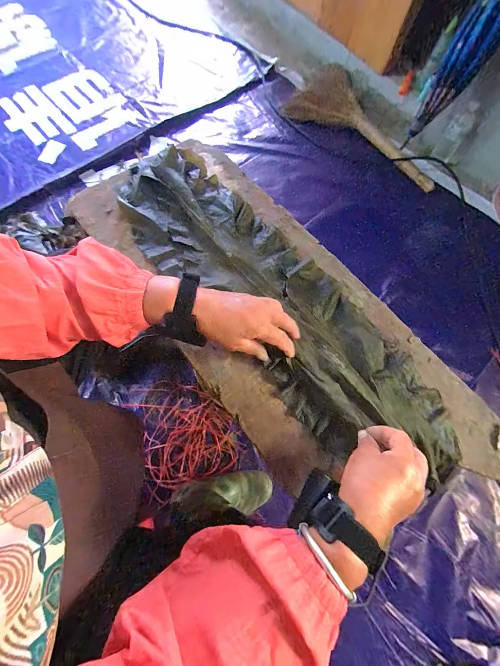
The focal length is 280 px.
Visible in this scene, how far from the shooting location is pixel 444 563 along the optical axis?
0.671 m

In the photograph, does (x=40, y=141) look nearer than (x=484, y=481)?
No

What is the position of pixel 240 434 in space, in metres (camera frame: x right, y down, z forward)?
(-0.026, 0.267, 0.741)

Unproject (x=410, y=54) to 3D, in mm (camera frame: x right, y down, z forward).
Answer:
(593, -1028, 1043)

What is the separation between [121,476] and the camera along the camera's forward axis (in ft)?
2.255

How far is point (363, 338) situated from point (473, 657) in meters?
0.794

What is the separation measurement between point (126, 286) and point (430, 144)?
1.319 metres

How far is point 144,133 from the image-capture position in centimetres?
109.3

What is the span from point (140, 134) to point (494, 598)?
175.6cm

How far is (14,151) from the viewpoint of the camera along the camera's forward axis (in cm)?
102.8

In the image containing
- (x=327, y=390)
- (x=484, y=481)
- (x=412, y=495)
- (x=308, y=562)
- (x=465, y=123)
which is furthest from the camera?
(x=465, y=123)

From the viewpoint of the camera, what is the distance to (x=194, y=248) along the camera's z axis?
465mm

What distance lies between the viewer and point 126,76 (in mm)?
1217

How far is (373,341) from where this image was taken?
1.399 feet

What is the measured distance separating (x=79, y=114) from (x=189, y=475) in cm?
148.9

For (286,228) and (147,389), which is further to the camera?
(147,389)

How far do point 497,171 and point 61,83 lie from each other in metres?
1.757

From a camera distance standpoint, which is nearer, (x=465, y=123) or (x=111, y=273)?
(x=111, y=273)

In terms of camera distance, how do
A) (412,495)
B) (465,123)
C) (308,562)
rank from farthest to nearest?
(465,123) > (412,495) > (308,562)

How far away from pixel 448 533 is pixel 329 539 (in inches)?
26.36

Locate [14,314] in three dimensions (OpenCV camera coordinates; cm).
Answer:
(-22.3, -1.7, 26.9)

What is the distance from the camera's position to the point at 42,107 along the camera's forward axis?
1.087m

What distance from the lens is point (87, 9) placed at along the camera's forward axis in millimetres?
1367
